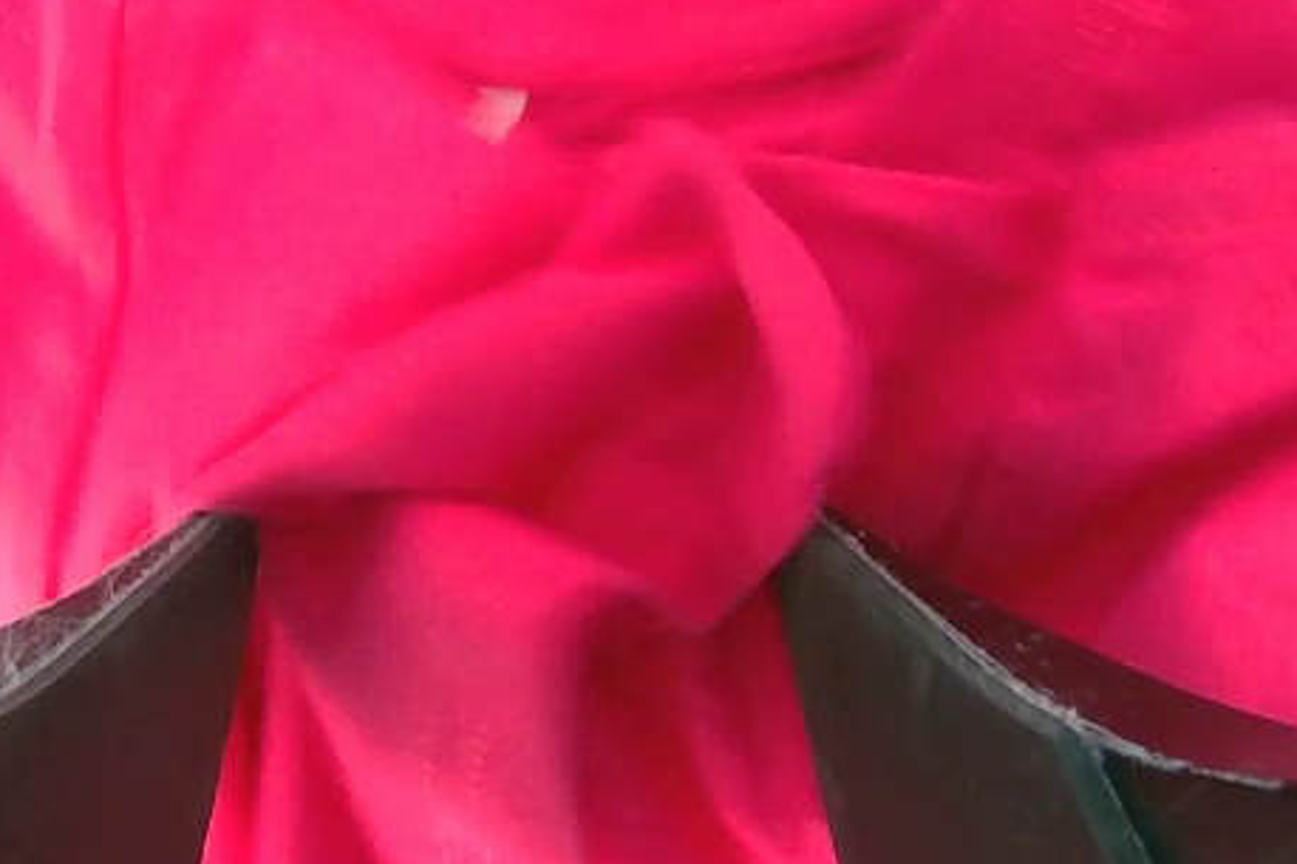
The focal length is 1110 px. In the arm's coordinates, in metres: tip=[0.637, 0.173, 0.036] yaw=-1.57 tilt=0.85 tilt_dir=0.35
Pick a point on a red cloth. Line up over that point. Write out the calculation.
Red cloth: at (964, 185)
Going straight down, the gripper lands at: (513, 528)
Gap right in the picture ≈ 0.056 m
Gap up in the picture ≈ 0.044 m
Picture right, in the arm's axes = (cos(yaw), sin(yaw)) = (cos(-1.57), sin(-1.57)) = (0.001, -1.000)
Picture up, in the arm's axes = (-sin(yaw), cos(yaw)) = (1.000, 0.001)
Move = gap right × picture right + gap up × picture up = 0.056 × (0.001, -1.000) + 0.044 × (1.000, 0.001) = (0.044, -0.056) m
Goal = tip + move = (0.637, 0.173) + (0.044, -0.056) = (0.681, 0.117) m
Length of the move = √(0.044² + (-0.056)²) = 0.071 m
Lined up already (within 0.02 m)? 0.071 ≥ 0.02, so no
